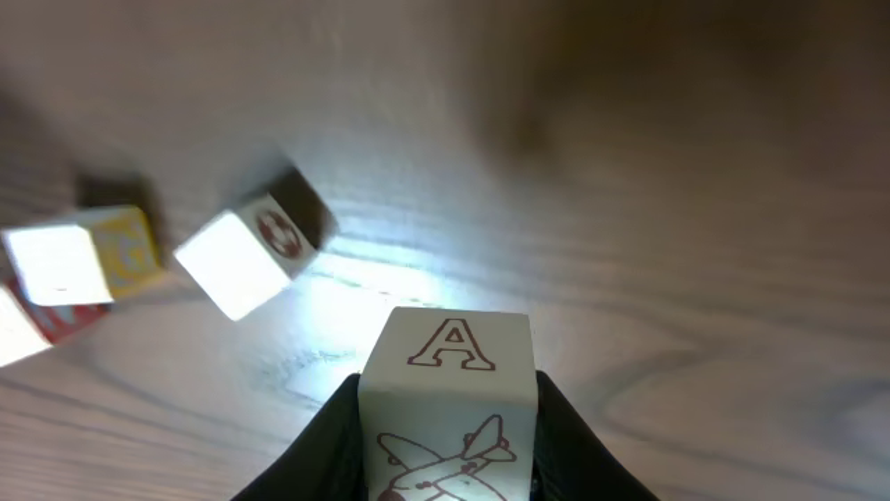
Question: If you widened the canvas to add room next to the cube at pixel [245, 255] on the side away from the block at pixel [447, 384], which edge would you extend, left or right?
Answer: left

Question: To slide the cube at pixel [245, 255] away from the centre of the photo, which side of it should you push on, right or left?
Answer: right

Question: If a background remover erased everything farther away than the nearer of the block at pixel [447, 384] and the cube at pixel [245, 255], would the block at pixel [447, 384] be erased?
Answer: no

